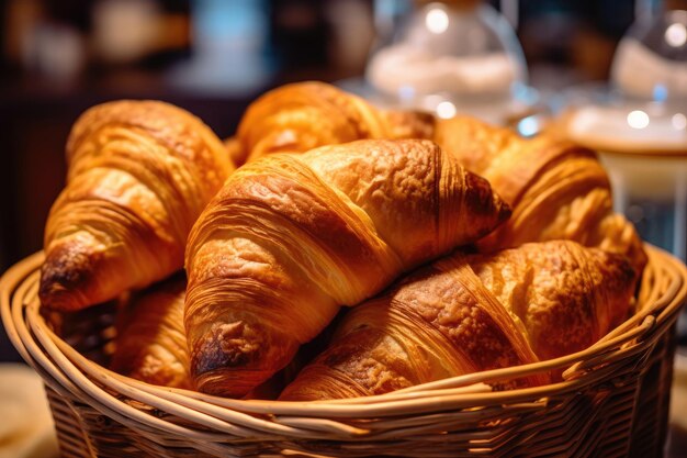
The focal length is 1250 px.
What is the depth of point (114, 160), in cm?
51.1
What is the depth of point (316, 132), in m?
0.532
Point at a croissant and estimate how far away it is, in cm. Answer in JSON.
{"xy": [474, 320], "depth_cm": 43.4}
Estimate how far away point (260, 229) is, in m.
0.441
